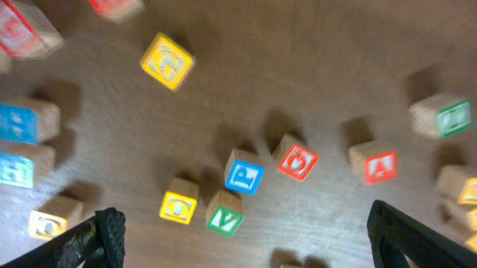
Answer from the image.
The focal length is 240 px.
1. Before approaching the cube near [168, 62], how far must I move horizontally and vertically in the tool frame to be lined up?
The gripper should go 5.6 cm to the left and 3.9 cm up.
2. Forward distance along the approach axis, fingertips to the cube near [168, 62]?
Still 13.0 cm.
